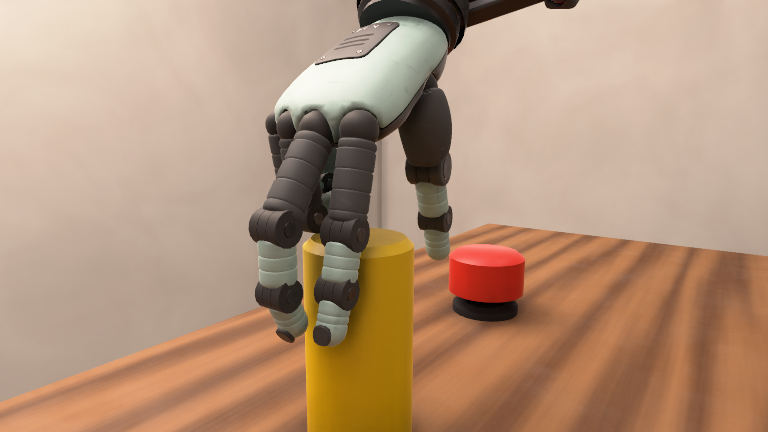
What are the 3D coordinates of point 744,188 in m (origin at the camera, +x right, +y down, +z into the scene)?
(1.175, -0.090, 1.517)

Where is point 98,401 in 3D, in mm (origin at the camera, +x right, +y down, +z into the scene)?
(-174, 113, 284)

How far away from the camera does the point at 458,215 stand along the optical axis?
2142 mm

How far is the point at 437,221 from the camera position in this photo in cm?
27.8

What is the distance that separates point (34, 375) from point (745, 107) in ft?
7.284

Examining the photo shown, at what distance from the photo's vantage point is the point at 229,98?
1602mm

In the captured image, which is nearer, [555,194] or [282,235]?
[282,235]

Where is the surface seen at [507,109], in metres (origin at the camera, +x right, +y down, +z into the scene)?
(0.515, -0.444, 1.941)

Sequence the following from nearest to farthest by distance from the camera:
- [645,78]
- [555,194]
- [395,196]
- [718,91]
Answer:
1. [718,91]
2. [645,78]
3. [555,194]
4. [395,196]

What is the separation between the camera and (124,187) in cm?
134.9

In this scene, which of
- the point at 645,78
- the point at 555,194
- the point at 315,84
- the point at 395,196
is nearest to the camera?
the point at 315,84

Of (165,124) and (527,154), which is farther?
(527,154)

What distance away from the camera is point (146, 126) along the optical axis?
4.537 feet

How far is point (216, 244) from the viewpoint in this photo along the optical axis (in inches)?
63.76

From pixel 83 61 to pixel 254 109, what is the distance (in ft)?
1.848

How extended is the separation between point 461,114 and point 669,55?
0.796 metres

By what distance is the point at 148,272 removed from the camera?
143.3 cm

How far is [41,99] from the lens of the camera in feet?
3.822

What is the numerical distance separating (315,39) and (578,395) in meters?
1.856

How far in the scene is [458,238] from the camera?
73.8 cm

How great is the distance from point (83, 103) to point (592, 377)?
138.4 cm

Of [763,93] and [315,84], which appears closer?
[315,84]

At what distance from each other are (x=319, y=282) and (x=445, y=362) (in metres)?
0.172
